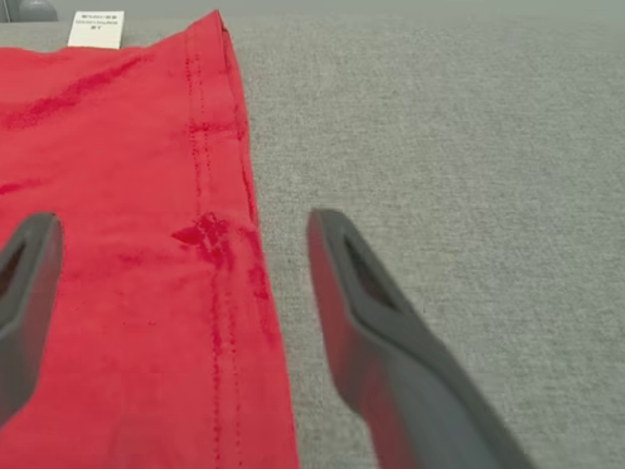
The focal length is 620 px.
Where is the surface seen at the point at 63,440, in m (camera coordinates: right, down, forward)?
(-0.059, 0.050, 0.145)

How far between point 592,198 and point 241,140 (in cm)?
12.8

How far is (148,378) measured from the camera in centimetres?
15.8

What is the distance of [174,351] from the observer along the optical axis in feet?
0.543

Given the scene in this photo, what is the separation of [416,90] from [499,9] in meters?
0.448

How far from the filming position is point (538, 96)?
0.302m

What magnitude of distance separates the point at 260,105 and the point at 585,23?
214 millimetres

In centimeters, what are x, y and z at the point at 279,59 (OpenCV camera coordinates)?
(-1.6, -8.6, 30.8)

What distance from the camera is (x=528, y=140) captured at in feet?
0.897

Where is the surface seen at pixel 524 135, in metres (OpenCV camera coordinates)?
(0.084, -0.041, 0.276)

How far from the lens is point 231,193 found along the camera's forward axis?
21.4 cm

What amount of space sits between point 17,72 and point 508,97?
0.221m

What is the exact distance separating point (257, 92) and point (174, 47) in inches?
1.83

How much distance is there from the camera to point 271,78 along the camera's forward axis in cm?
28.9

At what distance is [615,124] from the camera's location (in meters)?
0.293

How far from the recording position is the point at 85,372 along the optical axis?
157 mm

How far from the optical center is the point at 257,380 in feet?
0.534

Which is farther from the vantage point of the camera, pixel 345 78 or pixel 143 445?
pixel 345 78

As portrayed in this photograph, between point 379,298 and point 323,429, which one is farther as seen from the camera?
point 323,429

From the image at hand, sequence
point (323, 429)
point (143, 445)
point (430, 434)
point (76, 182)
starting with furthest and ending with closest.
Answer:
point (76, 182)
point (323, 429)
point (143, 445)
point (430, 434)

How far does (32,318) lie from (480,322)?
0.488ft

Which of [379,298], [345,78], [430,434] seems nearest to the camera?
[430,434]

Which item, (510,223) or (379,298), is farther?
(510,223)
